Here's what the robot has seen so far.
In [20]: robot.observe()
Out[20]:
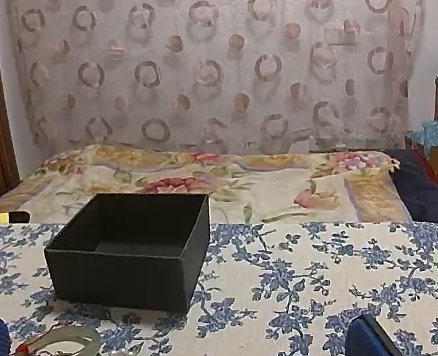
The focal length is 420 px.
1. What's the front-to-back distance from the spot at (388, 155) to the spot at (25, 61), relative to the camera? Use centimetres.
70
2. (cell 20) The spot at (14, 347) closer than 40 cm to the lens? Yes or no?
yes
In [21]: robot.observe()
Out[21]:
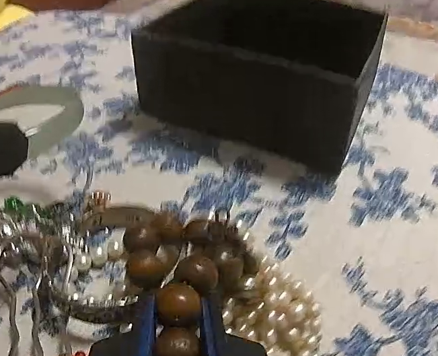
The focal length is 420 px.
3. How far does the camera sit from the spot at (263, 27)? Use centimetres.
31
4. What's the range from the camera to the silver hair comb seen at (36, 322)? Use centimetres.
15
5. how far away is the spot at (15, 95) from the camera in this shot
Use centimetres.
18
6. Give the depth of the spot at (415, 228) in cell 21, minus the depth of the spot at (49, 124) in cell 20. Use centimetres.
-212
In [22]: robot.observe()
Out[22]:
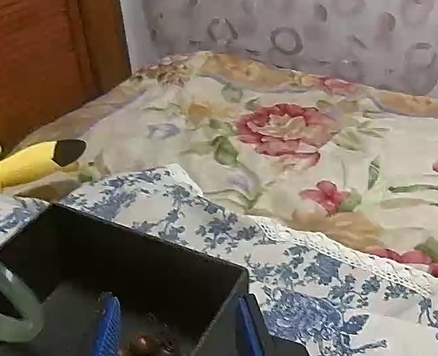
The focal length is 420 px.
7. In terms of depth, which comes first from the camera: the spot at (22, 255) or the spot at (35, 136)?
spot at (22, 255)
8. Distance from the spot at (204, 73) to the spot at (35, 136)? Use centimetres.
57
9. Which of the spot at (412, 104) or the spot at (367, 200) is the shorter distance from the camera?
spot at (367, 200)
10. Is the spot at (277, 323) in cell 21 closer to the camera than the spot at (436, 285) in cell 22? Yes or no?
yes
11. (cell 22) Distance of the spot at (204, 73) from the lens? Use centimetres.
128
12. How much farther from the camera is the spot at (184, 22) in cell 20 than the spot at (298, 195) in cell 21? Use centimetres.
189
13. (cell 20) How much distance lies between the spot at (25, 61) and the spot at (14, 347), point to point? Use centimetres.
228
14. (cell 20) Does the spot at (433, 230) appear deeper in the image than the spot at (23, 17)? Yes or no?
no
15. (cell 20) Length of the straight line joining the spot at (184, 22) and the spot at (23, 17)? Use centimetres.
94
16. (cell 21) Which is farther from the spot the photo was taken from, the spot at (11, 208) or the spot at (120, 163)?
spot at (120, 163)
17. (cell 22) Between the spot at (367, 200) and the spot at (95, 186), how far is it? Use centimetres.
51
